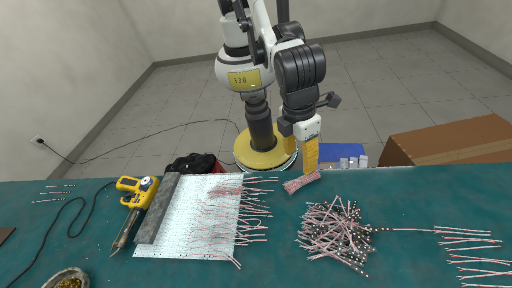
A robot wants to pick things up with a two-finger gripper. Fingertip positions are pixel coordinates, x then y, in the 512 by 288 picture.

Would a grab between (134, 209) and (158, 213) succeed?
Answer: No

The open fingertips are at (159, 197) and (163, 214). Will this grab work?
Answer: No

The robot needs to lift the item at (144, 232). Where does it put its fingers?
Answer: [[145, 213], [169, 218]]

